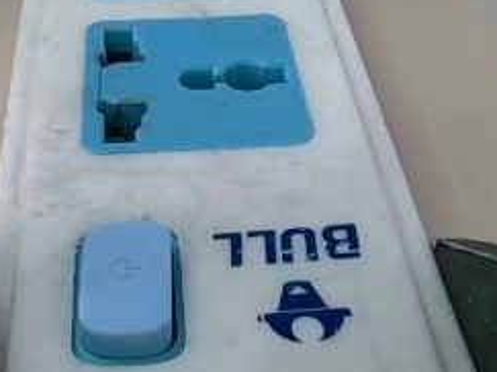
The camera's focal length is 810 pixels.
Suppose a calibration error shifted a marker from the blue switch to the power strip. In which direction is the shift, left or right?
right
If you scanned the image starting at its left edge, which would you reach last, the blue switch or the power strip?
the power strip
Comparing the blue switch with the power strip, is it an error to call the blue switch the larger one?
yes
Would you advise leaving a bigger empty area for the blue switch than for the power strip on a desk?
no
